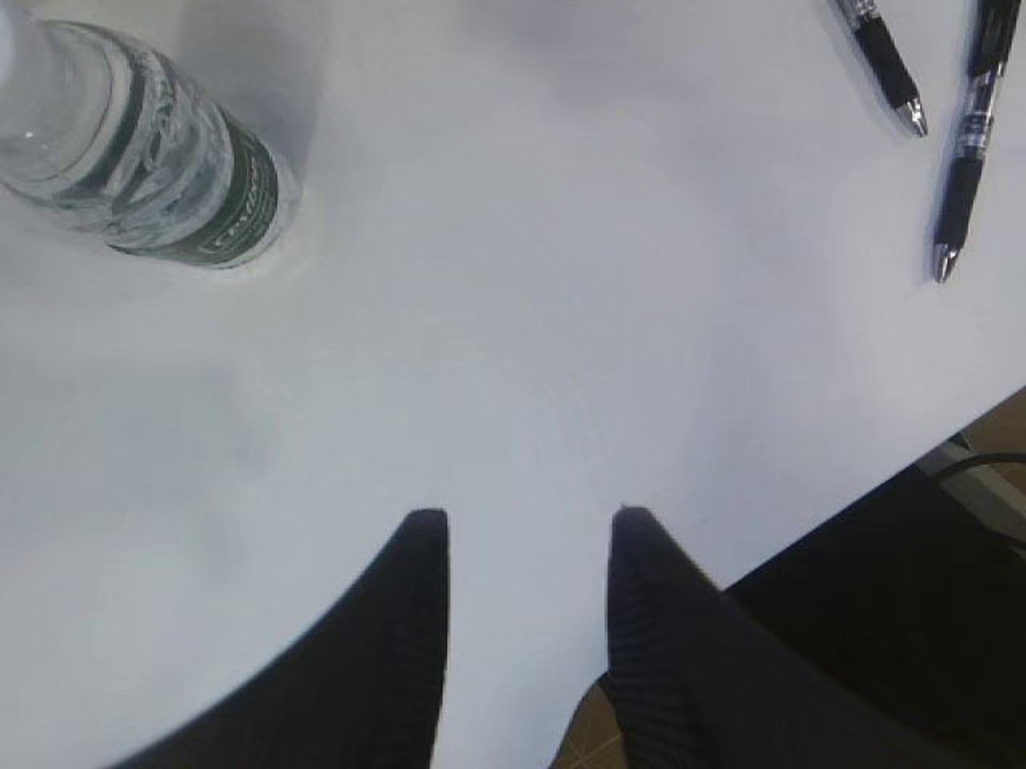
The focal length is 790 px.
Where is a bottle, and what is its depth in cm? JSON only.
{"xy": [116, 144], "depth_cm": 21.3}
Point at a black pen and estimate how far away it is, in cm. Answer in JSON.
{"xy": [996, 23], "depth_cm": 34.2}
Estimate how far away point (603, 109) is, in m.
0.347
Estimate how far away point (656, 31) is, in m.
0.347
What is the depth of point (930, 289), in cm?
35.3
